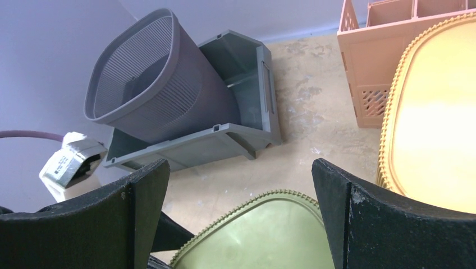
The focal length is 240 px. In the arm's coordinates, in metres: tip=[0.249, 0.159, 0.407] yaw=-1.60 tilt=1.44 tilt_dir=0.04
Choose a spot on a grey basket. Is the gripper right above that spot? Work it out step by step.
Grey basket: at (159, 95)
Where the gripper would land: (292, 200)
Offset right in the image ≈ -0.224 m
Offset up in the image ≈ 0.222 m
Image right, in the arm's axes = (cos(yaw), sin(yaw)) = (cos(-1.60), sin(-1.60)) = (-0.029, -1.000)
Image up, in the arm's axes = (-sin(yaw), cos(yaw)) = (1.000, -0.029)
Move = offset right × image right + offset up × image up = -0.224 × (-0.029, -1.000) + 0.222 × (1.000, -0.029) = (0.228, 0.218) m
Target = tip + move = (0.249, 0.159) + (0.228, 0.218) = (0.477, 0.377) m
Length of the move = √(0.228² + 0.218²) = 0.315 m
Lined up (within 0.02 m)? 0.315 ≥ 0.02, so no
